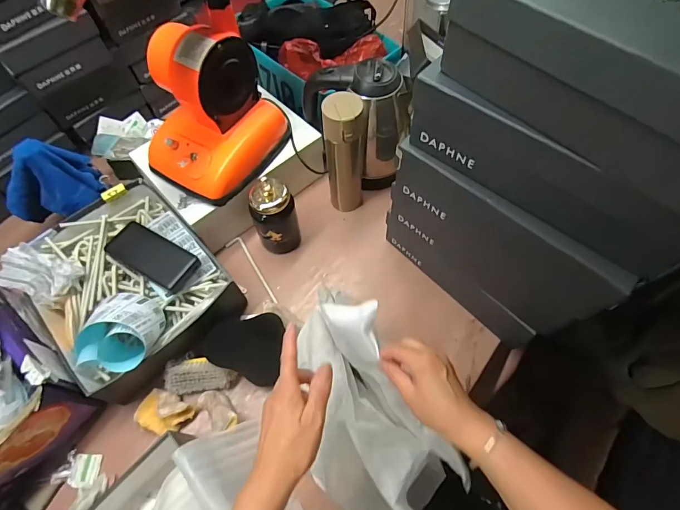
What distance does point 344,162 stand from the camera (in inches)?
26.52

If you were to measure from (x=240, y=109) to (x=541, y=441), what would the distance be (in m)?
1.031

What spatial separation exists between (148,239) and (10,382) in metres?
0.275

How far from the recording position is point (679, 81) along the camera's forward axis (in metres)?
0.248

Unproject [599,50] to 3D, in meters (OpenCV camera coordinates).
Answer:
(0.188, -0.148, 0.278)

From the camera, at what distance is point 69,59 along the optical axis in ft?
2.295

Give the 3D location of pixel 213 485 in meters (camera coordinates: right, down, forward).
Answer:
(-0.151, 0.277, 0.462)

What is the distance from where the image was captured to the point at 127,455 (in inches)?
23.04

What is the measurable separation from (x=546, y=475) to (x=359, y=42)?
78.1cm

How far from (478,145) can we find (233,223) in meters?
0.504

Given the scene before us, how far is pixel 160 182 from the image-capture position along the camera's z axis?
697 millimetres

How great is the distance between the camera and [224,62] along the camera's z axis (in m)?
0.565

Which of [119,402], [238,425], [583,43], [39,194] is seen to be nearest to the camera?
[583,43]

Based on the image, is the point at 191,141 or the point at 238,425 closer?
the point at 238,425

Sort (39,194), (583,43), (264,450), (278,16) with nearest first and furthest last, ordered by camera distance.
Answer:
(583,43), (264,450), (39,194), (278,16)

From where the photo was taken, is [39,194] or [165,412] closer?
[165,412]

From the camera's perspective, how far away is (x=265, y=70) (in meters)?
0.848

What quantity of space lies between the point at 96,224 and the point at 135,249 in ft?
0.371

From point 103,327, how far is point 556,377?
92.8cm

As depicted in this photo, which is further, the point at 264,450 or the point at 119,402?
the point at 119,402

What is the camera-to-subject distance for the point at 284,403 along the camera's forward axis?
15.23 inches

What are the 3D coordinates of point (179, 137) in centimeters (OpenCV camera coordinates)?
(-27.0, -19.8, 64.6)

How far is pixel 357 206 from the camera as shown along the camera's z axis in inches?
30.43
